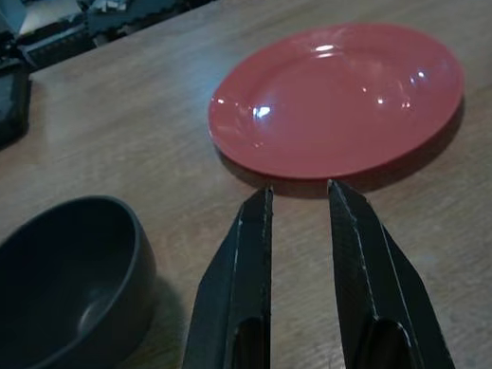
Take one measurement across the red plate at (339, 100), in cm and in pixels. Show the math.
Real span: about 20.9 cm
Edges: (209, 124), (463, 78)
Span in the image = sqrt((463 - 209)^2 + (124 - 78)^2) = 258 px
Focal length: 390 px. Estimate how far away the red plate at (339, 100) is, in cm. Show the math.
Depth = focal length * real span / span in the image = 390 * 20.9 / 258 = 31.6 cm
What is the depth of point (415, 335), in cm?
6.3
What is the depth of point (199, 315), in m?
0.07
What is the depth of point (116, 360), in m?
0.20
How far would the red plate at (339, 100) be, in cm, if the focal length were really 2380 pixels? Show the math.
Depth = focal length * real span / span in the image = 2380 * 20.9 / 258 = 192.8 cm
